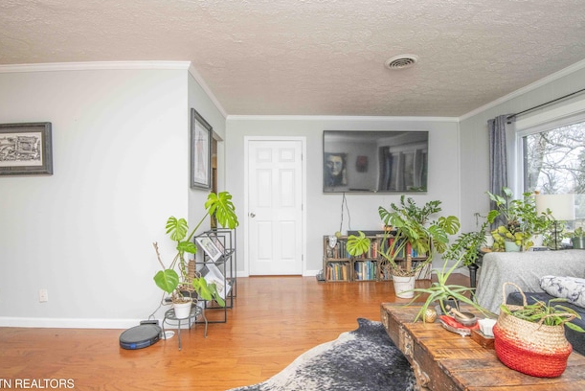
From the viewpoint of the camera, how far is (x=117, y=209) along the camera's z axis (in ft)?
8.07

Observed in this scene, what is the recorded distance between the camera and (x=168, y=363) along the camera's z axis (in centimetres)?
187

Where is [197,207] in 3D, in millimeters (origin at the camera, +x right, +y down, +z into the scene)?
(-963, 123, 2768)

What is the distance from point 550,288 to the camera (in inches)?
73.7

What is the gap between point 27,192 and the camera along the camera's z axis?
8.07 ft

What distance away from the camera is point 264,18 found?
1.84 metres

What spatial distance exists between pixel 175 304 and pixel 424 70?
119 inches

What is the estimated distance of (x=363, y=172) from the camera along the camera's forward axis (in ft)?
12.9

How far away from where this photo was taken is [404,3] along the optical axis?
5.56ft

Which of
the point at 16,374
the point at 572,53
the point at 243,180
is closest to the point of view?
the point at 16,374

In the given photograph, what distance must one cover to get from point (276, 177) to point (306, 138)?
0.74 m

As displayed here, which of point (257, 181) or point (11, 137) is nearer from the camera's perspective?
point (11, 137)

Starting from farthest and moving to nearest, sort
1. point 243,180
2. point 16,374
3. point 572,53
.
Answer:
point 243,180
point 572,53
point 16,374

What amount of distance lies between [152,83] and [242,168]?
177 centimetres

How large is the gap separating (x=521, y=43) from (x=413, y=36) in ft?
2.94

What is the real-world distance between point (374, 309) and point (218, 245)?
5.64 feet

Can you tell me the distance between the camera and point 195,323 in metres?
2.48

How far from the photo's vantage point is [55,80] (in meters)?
2.47

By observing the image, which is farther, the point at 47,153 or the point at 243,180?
the point at 243,180

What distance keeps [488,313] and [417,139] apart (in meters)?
3.03

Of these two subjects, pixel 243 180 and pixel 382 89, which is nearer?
pixel 382 89

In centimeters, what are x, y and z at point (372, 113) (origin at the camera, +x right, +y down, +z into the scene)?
(115, -117, 391)

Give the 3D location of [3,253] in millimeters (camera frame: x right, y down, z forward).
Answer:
(-2590, 521, 2446)
